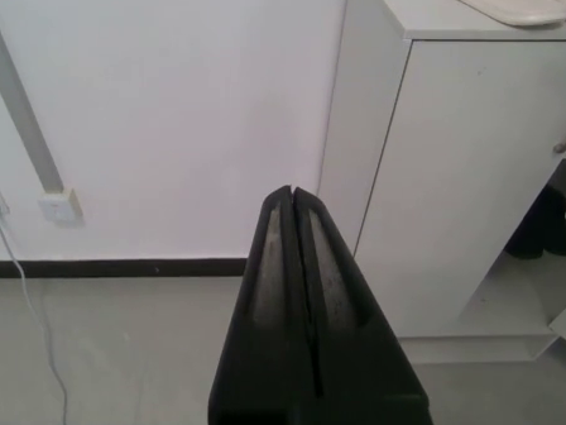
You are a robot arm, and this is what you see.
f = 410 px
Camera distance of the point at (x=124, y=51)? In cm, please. 73.2 cm
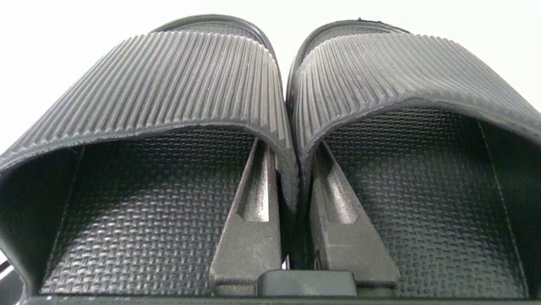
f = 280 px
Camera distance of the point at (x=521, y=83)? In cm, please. 32.8 cm
